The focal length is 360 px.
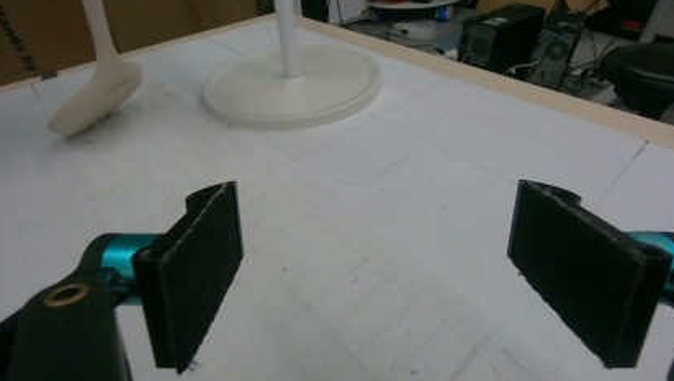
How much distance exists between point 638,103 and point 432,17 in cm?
192.1

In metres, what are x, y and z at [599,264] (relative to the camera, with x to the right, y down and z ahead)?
(0.053, 0.015, 0.071)

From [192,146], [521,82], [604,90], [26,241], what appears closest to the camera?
[26,241]

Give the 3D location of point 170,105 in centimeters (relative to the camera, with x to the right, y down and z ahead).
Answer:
(-19.0, -9.7, 40.5)

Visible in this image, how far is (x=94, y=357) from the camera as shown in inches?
1.80

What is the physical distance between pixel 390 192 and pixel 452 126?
0.369 ft

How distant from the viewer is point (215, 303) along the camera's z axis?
8.5 centimetres

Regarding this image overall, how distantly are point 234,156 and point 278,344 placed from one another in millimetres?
185

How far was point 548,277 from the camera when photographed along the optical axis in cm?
8.7

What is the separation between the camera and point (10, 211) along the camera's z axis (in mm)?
279

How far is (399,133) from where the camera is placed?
0.33 metres

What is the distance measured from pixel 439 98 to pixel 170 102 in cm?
30.3

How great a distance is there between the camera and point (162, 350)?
0.07m

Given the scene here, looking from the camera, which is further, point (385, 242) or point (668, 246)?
point (385, 242)

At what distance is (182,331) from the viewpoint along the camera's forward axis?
0.07 m

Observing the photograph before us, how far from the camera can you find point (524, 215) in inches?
3.80

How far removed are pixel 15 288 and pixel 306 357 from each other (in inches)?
7.56

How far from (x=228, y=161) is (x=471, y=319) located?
23.0cm

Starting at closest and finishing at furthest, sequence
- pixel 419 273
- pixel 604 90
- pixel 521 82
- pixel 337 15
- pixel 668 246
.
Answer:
pixel 668 246 < pixel 419 273 < pixel 521 82 < pixel 604 90 < pixel 337 15

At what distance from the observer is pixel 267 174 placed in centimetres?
29.6

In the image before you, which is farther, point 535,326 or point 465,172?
point 465,172

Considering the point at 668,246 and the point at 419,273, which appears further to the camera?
the point at 419,273

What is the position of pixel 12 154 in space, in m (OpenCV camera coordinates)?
(-0.315, -0.035, 0.343)
